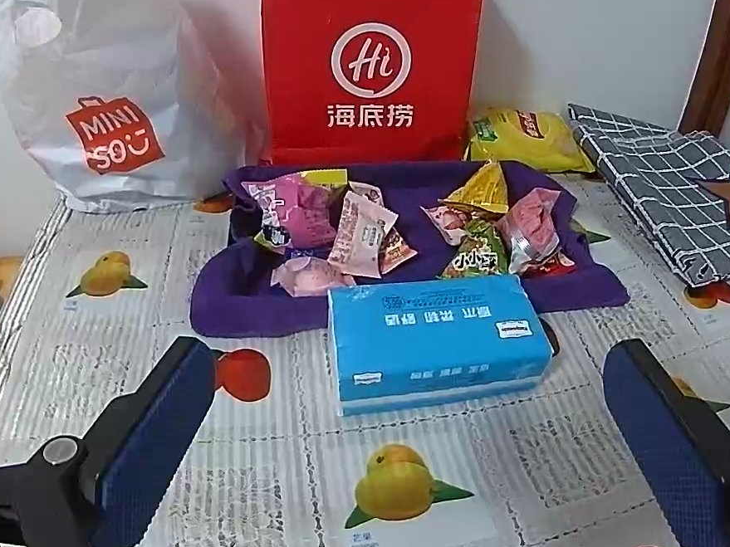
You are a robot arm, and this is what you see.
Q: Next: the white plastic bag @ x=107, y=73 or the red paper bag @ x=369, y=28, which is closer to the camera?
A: The white plastic bag
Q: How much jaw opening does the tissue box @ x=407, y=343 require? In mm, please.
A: 93 mm
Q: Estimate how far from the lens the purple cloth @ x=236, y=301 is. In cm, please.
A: 39.0 cm
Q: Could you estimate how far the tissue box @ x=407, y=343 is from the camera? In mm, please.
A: 343 mm
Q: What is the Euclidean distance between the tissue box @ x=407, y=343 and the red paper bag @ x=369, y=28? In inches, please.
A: 12.6 in
